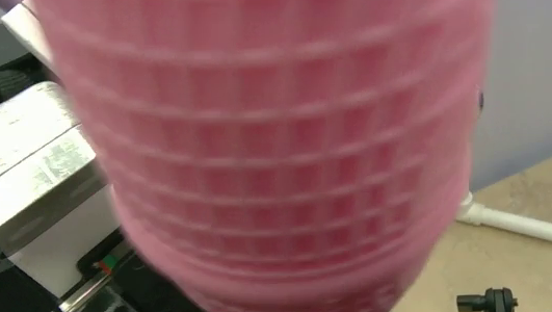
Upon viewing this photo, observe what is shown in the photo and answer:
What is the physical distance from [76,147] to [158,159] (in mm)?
87

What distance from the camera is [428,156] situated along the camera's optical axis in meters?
0.055

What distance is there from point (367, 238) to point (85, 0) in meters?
0.041

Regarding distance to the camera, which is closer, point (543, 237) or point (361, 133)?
point (361, 133)

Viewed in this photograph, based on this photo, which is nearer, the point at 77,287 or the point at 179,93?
the point at 179,93

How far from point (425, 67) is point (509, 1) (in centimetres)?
62.0

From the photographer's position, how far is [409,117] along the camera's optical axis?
0.050 m

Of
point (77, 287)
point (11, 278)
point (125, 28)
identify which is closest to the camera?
point (125, 28)

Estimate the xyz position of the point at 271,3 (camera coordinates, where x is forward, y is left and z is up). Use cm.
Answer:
(4.2, 0.0, 1.4)

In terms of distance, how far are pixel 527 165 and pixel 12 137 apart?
80.3 cm

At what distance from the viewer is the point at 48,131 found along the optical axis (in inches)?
5.18

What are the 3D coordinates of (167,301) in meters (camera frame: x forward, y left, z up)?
(0.159, 0.038, -0.051)

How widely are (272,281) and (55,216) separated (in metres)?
0.096

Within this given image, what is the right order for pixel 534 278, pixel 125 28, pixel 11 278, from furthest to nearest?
pixel 534 278 > pixel 11 278 > pixel 125 28

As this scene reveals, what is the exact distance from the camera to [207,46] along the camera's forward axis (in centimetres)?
4.5

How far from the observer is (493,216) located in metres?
0.633

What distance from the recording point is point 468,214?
65.2cm

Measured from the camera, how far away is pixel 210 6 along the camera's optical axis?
4.3 centimetres

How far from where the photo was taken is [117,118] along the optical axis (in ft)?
0.176

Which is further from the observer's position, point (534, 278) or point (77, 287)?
point (534, 278)

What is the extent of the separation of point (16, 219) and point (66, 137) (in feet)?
0.082

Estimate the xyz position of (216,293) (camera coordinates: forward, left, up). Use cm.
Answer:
(6.5, 0.8, -2.0)

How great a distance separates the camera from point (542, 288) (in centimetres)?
55.1
